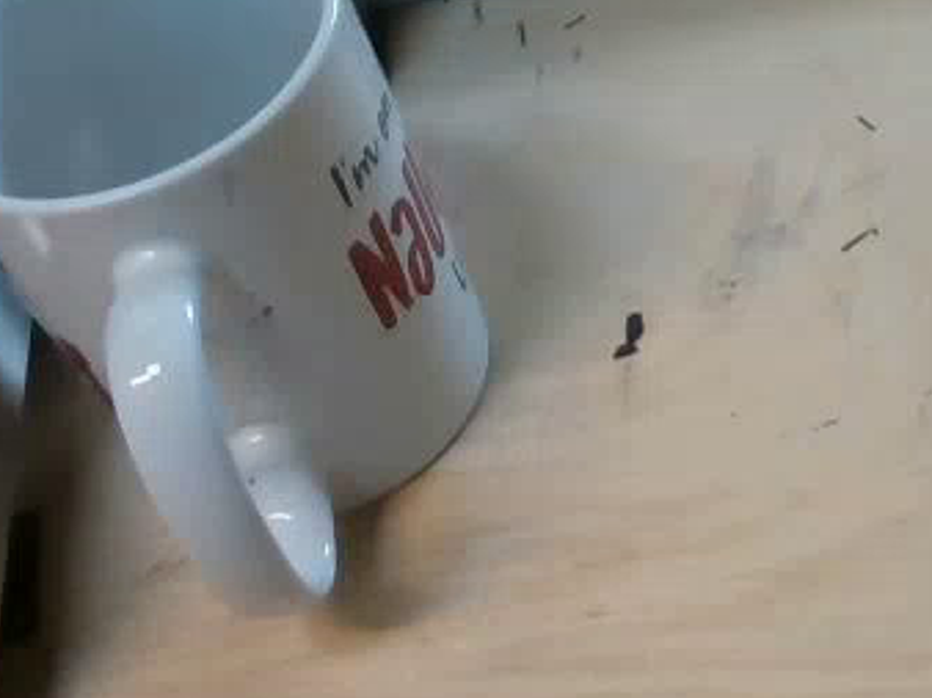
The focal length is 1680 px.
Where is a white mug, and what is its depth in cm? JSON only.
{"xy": [155, 117], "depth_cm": 34.8}
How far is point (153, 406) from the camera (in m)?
0.28
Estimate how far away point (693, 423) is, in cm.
35.5
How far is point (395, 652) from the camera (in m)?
0.34
